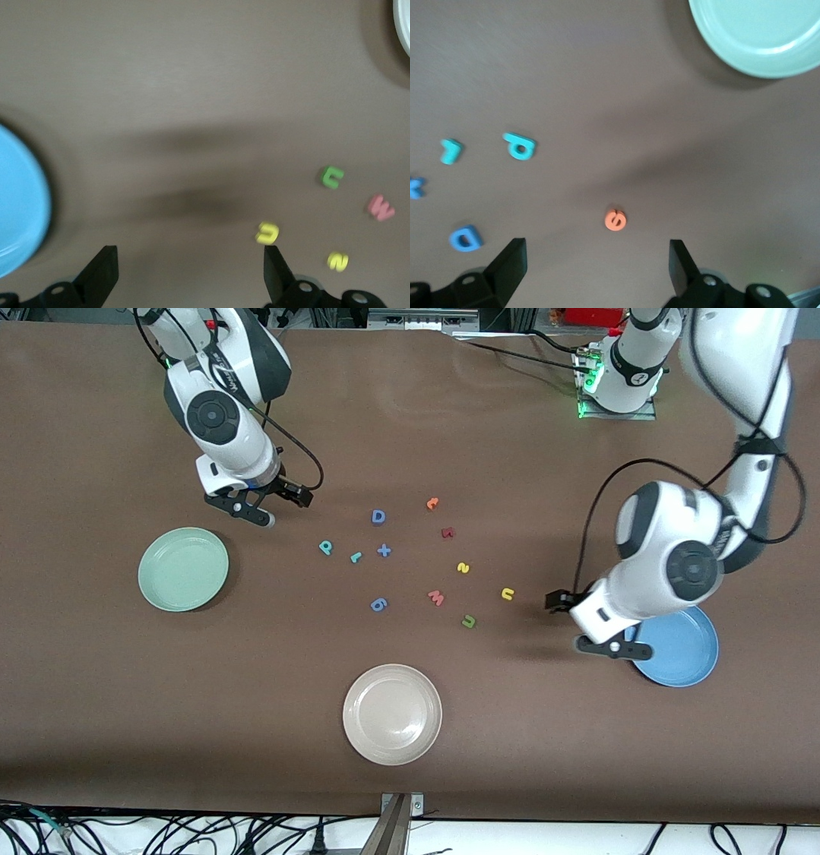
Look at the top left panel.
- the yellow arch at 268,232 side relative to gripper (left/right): right
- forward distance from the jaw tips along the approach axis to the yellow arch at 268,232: 15.2 centimeters
